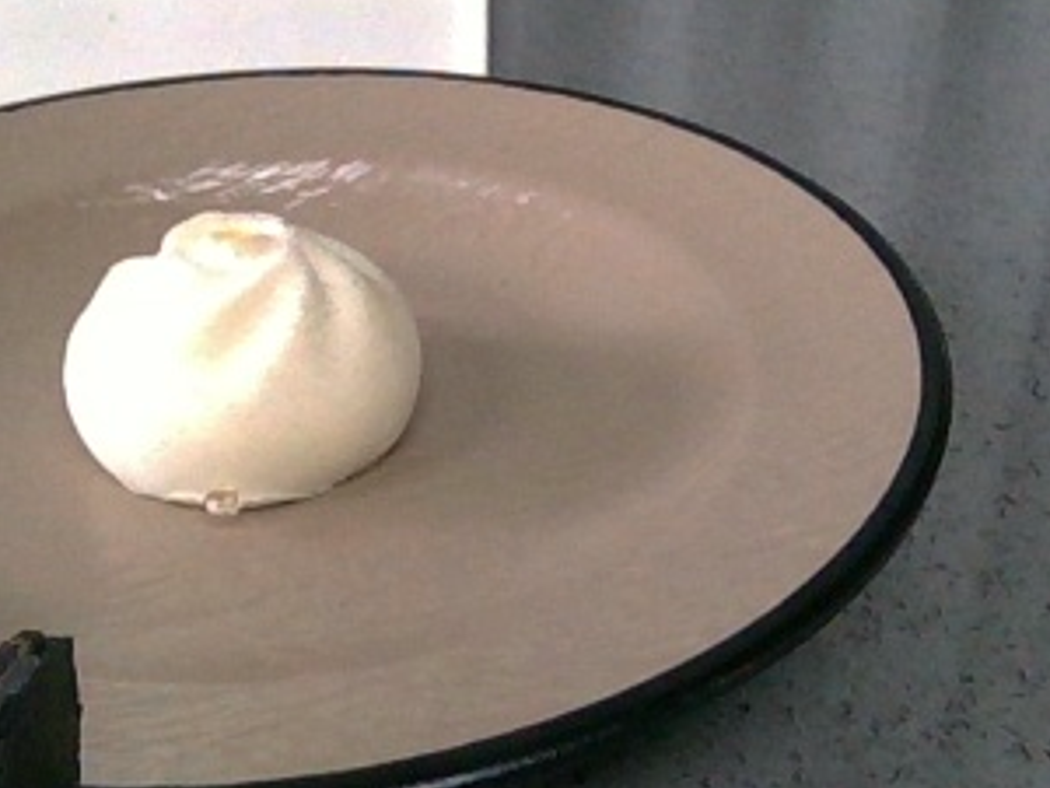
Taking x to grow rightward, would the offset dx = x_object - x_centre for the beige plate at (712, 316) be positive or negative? positive
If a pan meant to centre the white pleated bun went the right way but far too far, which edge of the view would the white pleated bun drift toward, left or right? right
